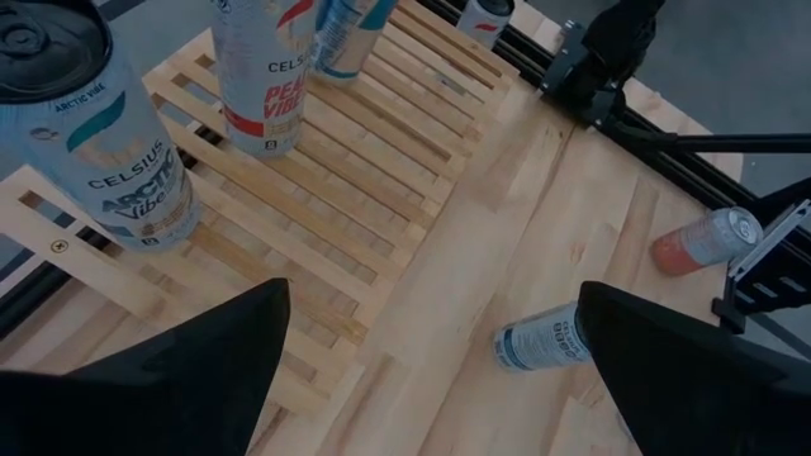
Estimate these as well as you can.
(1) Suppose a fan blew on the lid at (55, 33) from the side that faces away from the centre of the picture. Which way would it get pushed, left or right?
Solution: right
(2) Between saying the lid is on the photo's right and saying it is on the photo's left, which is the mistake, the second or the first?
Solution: the first
